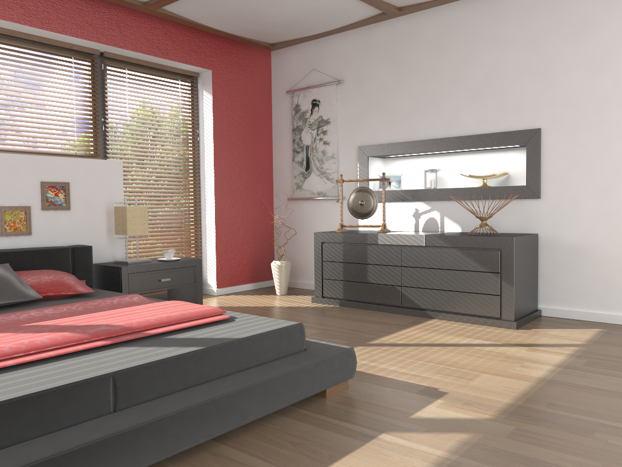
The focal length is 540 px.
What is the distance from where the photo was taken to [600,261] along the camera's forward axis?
3.71 meters

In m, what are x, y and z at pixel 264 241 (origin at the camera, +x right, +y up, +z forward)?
(-0.48, -0.08, 5.58)

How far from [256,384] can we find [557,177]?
9.53ft

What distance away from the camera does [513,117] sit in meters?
4.04

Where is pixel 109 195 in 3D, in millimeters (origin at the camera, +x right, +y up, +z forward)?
(-1548, 291, 4128)

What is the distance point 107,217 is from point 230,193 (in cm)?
136

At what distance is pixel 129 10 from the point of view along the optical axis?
434 cm

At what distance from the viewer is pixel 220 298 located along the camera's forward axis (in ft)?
16.1

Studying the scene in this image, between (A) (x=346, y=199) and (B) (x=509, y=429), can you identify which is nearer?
(B) (x=509, y=429)

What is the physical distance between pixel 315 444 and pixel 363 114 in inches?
141

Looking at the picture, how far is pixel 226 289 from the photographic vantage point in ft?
17.0

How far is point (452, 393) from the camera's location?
235cm

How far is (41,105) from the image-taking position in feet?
13.3

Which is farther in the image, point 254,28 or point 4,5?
point 254,28

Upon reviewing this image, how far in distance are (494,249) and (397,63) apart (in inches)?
76.2

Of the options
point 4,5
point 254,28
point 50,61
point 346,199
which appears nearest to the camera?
point 4,5

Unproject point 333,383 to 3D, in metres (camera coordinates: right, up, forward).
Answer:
(0.09, -0.64, 2.30)

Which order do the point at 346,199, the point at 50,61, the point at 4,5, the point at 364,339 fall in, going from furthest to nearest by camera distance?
1. the point at 346,199
2. the point at 50,61
3. the point at 4,5
4. the point at 364,339

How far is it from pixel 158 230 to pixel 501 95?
307 cm

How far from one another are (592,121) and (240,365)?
3.02 metres

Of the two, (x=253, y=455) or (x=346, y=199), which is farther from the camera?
(x=346, y=199)

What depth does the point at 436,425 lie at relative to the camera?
78.9 inches

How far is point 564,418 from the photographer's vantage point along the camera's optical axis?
81.0 inches
